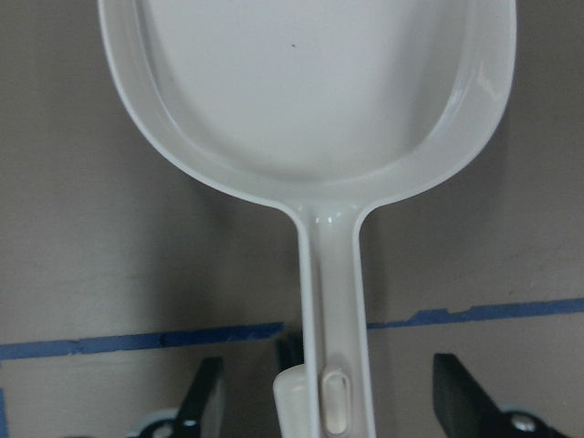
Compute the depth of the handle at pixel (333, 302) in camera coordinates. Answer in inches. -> 8.1 inches.
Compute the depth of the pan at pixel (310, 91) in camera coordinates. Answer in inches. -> 10.5 inches.
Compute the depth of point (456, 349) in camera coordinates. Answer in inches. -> 11.4 inches.
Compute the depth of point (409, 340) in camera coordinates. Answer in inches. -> 11.3 inches.
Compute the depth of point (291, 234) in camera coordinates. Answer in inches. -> 10.8 inches.
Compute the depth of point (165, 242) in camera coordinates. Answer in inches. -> 10.6 inches.
